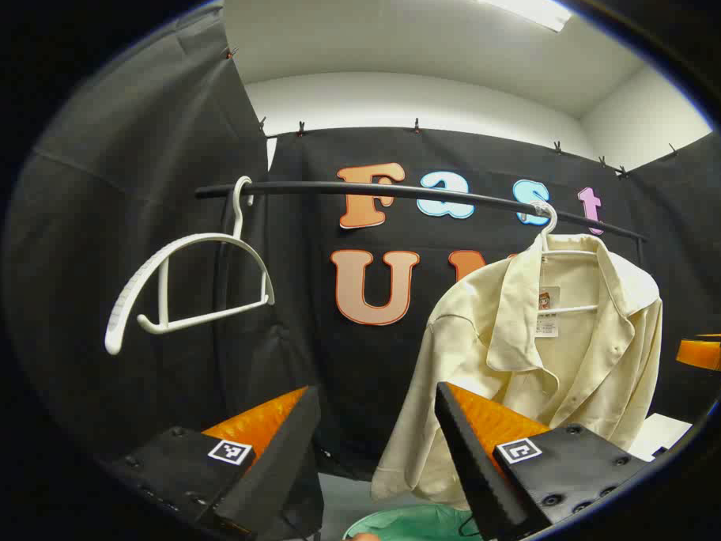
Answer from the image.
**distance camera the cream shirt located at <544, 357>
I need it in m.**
About 0.29 metres from the camera.

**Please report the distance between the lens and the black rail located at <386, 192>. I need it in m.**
About 0.31 metres from the camera.

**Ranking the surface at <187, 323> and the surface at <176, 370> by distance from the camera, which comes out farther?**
My answer is the surface at <176, 370>.

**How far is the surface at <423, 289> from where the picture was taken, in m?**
The surface at <423, 289> sits about 0.89 metres away.

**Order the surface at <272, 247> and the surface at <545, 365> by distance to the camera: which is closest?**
Looks like the surface at <545, 365>.

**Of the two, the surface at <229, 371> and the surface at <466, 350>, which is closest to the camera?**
It's the surface at <466, 350>.

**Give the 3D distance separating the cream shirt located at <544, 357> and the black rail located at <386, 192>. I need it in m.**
About 0.36 metres apart.

